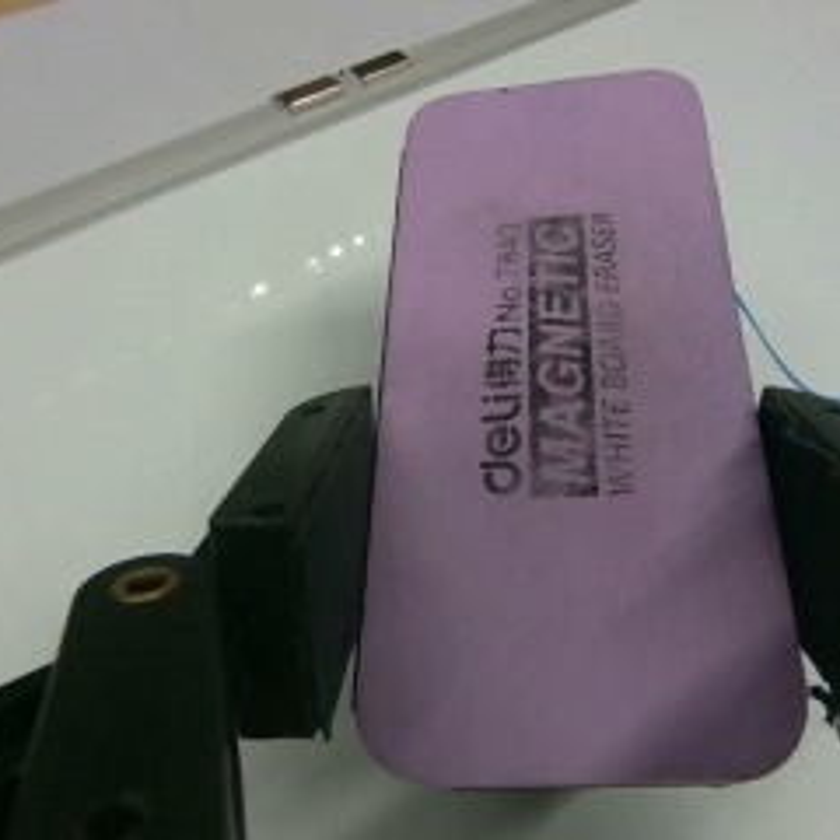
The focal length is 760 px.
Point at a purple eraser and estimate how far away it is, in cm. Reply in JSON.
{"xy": [582, 659], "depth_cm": 8.4}
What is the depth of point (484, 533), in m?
0.091
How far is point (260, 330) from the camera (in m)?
0.178
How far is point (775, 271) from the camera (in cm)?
20.3
